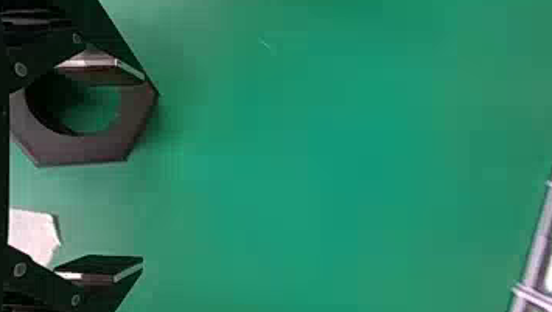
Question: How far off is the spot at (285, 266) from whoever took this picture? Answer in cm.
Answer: approx. 35 centimetres

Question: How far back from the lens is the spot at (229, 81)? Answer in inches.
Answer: approx. 12 inches

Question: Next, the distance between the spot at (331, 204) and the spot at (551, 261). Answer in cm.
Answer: approx. 36 centimetres

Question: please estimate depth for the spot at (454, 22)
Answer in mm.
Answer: approx. 385 millimetres

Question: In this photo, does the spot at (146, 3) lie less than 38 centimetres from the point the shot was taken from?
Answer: yes

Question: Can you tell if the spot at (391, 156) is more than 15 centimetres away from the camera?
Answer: yes

